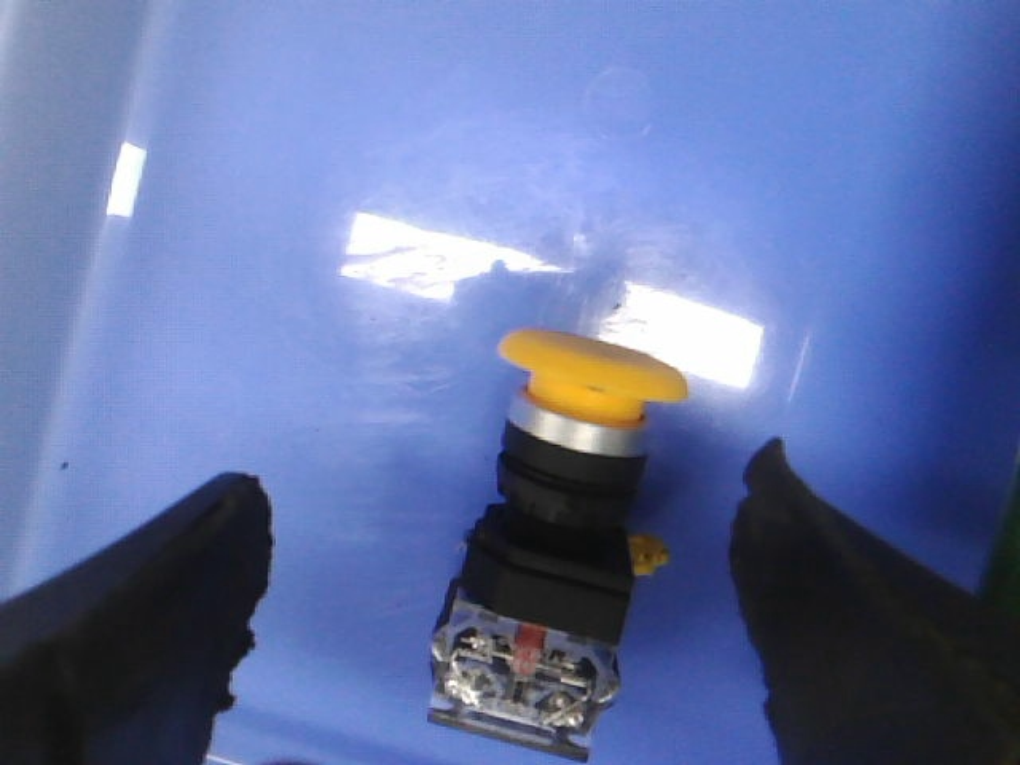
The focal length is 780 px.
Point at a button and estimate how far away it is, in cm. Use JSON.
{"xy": [549, 557], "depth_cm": 14.7}
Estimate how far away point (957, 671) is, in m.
0.068
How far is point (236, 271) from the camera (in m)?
0.182
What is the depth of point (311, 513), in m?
0.183
